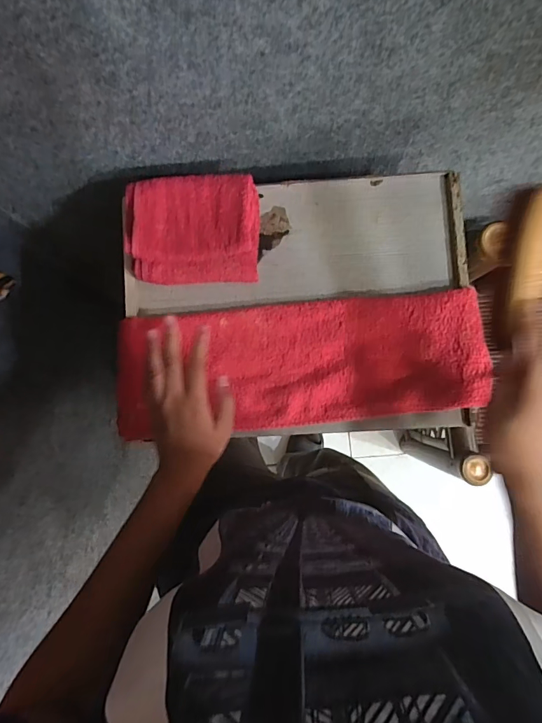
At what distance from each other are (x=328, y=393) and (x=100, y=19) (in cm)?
38.4

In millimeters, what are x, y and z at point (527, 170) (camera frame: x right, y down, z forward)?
(366, -273, 594)

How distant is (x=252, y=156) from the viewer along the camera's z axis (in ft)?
1.65

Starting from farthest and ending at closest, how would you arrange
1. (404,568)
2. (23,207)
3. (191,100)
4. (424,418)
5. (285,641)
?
(23,207)
(424,418)
(191,100)
(404,568)
(285,641)

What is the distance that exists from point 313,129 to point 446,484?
109.3 cm

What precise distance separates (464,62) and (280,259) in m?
0.25

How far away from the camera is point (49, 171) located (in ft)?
1.61

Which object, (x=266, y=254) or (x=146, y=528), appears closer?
(x=146, y=528)

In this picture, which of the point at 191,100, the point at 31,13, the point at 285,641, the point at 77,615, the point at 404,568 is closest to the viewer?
the point at 285,641

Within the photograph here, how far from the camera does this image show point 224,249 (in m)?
0.46

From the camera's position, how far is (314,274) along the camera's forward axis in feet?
1.61

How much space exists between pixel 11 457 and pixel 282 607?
1.776 feet

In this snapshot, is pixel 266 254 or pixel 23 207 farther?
pixel 23 207

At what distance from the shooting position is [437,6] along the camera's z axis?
0.33 m

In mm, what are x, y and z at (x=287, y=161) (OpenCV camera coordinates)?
(21, -251, 522)

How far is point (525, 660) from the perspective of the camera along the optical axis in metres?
0.20

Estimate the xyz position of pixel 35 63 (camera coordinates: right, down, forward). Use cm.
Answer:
(-19.4, -24.4, 34.1)

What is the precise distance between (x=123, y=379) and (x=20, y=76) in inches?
11.61

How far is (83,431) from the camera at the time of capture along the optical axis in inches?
31.97

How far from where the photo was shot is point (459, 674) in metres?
0.19

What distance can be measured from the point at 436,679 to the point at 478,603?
5.2 centimetres

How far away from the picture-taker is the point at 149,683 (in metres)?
0.20

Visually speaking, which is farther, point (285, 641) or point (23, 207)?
point (23, 207)
